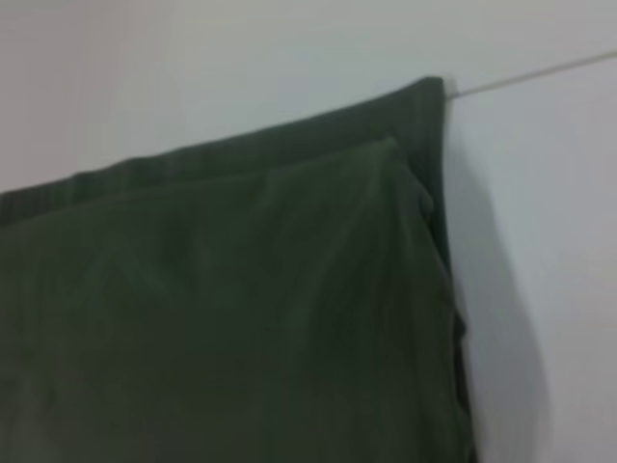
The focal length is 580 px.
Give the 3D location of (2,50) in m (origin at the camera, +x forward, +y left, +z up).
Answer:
(0.530, 0.281, 0.165)

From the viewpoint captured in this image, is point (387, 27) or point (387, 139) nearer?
point (387, 139)

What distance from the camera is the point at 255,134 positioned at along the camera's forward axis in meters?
0.360

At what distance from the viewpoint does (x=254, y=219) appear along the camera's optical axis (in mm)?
302

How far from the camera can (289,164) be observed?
339 millimetres

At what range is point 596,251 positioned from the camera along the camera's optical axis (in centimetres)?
25.0

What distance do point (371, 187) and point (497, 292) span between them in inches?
2.87

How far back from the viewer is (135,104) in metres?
0.419

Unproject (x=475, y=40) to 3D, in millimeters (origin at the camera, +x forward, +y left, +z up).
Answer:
(328, -90, 107)

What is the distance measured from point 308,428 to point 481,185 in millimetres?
140

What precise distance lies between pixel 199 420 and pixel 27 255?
0.174m

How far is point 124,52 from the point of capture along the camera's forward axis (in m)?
0.454

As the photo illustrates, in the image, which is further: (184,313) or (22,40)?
(22,40)

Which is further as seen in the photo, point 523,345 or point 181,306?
point 181,306

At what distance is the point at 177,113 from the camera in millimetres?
397

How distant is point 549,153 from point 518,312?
0.081 metres

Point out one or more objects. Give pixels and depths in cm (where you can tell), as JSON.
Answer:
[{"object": "shirt", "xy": [290, 290]}, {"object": "tabletop", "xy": [540, 74], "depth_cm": 30.1}]

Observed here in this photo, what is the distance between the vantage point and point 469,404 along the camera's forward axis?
0.241m
